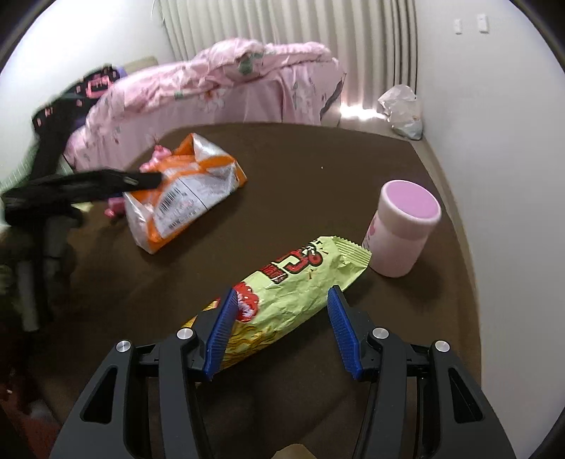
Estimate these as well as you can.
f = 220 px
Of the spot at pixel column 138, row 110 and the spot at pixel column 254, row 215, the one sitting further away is the spot at pixel column 138, row 110.
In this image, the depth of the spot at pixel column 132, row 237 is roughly 21.0 cm.
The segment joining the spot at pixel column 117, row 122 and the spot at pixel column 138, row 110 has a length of 20.1 cm.
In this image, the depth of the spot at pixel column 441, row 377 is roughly 4.6 cm.
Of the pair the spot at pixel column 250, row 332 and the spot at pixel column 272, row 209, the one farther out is the spot at pixel column 272, row 209.
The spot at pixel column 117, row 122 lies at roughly 61.4 cm from the camera.
